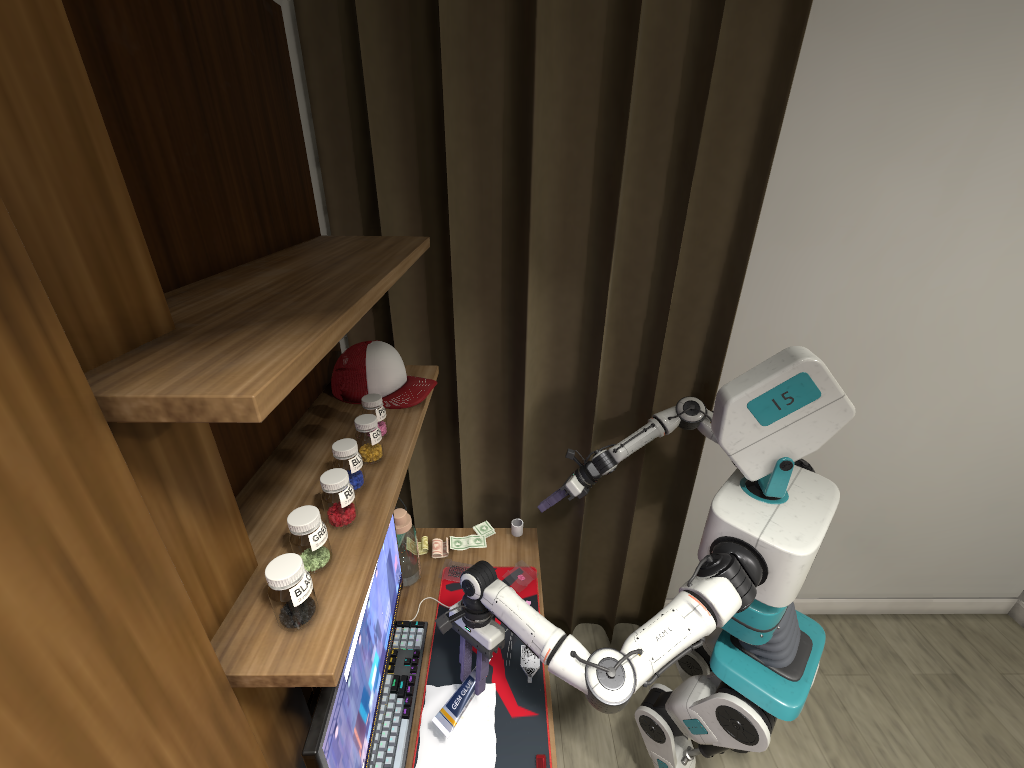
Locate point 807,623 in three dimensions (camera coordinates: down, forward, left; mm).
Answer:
(644, 1168, -794)

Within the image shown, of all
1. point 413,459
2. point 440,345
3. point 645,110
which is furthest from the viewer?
point 413,459

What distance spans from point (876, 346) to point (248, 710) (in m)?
1.930

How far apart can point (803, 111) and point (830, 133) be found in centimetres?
10.4

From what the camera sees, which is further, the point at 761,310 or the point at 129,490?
the point at 761,310

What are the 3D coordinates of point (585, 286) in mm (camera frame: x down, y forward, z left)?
(-290, 1292, -218)

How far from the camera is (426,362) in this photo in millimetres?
1411

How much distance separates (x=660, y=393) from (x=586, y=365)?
298 millimetres

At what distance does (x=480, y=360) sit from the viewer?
4.634 feet

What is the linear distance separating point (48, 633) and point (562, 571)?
1732 millimetres

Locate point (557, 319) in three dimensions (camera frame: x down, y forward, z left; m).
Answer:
(-0.201, 1.356, -0.142)

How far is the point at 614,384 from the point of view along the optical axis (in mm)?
1463

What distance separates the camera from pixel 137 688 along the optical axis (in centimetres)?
37.3

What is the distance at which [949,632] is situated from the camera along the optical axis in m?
2.017

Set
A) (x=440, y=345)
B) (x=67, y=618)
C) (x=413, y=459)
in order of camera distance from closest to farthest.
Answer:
(x=67, y=618), (x=440, y=345), (x=413, y=459)

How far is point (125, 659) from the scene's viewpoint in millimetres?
361

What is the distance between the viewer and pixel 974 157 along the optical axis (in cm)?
123.2

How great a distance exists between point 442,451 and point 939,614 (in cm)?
252.9

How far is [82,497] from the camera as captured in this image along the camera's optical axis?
0.323m

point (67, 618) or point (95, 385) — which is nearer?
point (67, 618)

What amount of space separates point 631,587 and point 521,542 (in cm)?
72.8

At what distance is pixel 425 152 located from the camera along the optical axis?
1.137 m

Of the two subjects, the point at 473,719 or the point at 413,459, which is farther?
the point at 413,459
